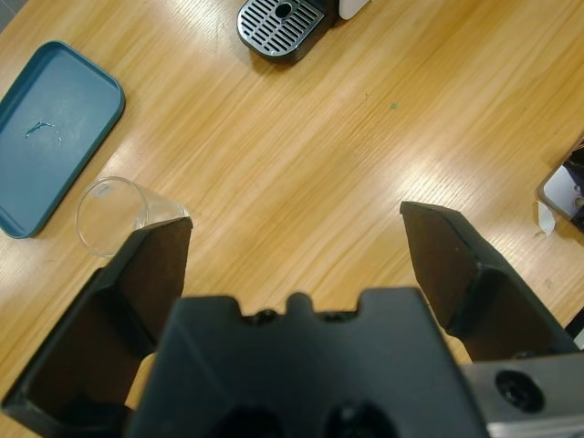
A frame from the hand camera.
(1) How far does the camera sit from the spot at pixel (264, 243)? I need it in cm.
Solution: around 30.5 centimetres
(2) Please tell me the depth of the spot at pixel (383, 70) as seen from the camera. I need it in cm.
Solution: around 30.1 centimetres
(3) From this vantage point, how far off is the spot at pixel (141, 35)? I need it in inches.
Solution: around 13.5 inches
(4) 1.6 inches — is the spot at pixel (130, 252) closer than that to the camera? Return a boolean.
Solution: false
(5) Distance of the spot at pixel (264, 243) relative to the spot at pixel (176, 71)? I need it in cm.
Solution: around 24.0 centimetres
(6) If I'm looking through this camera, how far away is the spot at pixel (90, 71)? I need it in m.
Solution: around 0.345 metres
